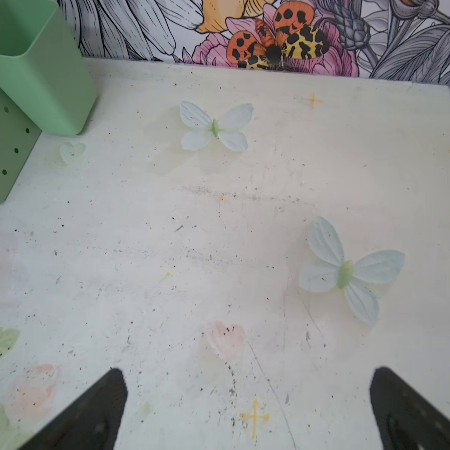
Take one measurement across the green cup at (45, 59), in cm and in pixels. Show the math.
Real size: about 9.3 cm
Opposite edges: (8, 96), (71, 35)
Size in the image = sqrt((71 - 8)^2 + (96 - 35)^2) = 88 px
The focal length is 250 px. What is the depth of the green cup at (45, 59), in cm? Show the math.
Distance = focal length * real size / size in the image = 250 * 9.3 / 88 = 26.4 cm
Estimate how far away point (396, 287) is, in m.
0.264
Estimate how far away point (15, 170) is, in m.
0.307
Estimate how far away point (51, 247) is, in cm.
27.8
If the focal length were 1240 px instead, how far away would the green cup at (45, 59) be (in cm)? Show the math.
Distance = focal length * real size / size in the image = 1240 * 9.3 / 88 = 131.0 cm
